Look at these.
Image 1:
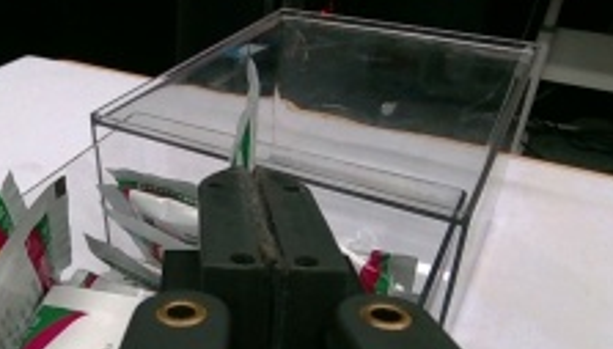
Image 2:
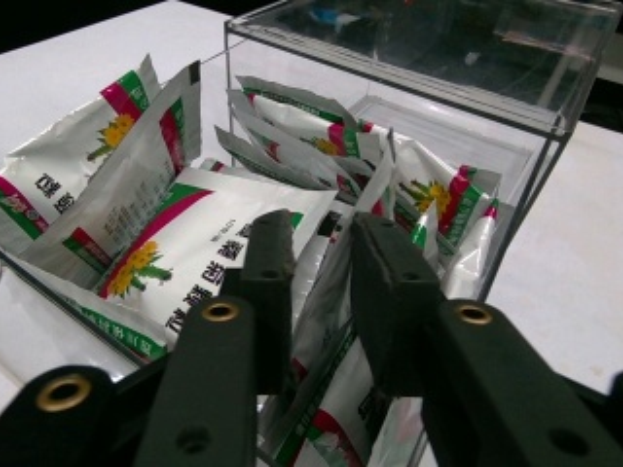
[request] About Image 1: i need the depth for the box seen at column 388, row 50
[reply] 377 mm
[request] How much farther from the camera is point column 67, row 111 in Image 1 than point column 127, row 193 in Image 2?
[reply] 359 mm
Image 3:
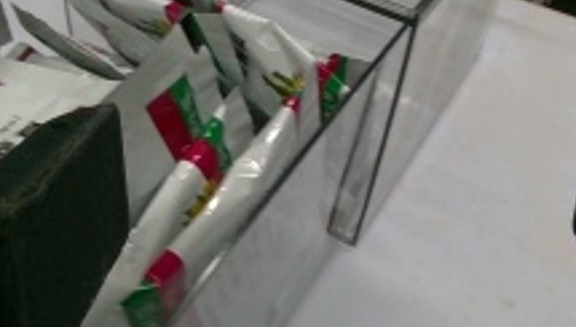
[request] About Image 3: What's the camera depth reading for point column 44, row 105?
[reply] 160 mm
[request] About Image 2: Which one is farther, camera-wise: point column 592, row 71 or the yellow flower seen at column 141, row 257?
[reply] point column 592, row 71
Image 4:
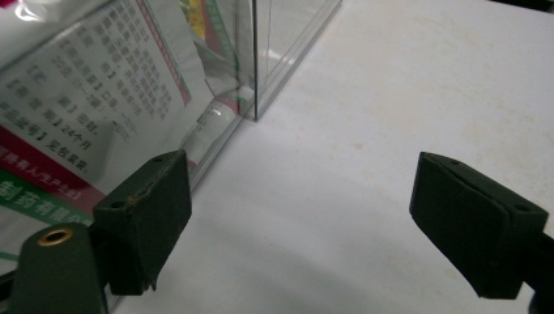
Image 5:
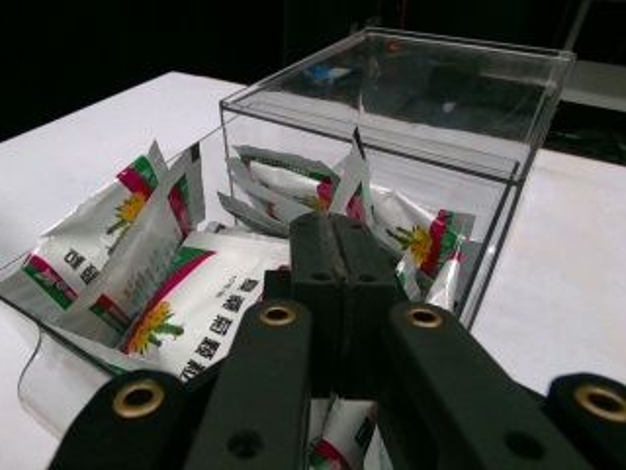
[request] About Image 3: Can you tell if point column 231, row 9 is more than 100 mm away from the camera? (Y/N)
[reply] Y
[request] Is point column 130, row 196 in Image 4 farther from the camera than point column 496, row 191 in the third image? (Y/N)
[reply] N
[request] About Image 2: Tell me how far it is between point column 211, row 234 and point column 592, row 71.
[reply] 176 mm
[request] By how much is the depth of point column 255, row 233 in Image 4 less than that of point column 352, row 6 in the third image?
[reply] 37 mm
